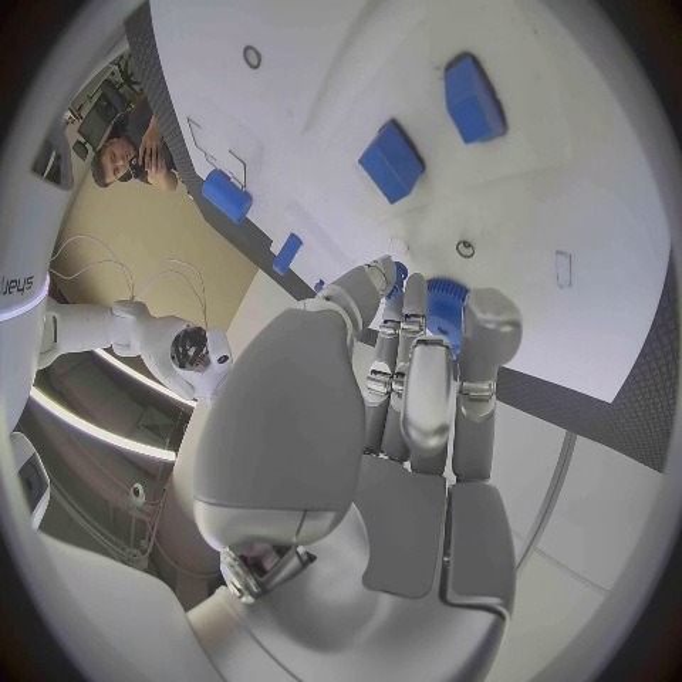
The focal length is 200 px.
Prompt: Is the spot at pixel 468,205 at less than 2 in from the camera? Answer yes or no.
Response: no

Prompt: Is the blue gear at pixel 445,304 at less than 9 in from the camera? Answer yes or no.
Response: yes

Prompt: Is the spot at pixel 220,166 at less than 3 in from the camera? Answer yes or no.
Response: no

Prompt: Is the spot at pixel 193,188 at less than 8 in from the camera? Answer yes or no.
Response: no

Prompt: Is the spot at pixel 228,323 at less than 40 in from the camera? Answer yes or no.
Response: no

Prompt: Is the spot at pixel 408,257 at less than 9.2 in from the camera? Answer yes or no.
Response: yes

